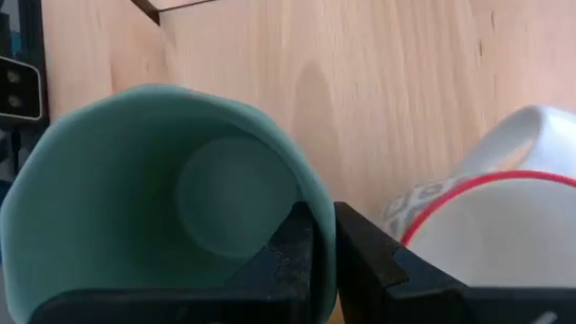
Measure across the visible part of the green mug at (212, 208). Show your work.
Physical size ≈ 8.5 cm
Edges: (2, 206), (333, 210)
Size in the image = √((333 − 2)² + (210 − 206)²) = 331 px
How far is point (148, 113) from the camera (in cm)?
10.6
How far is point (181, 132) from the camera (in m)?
0.132
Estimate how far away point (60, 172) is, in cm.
9.8
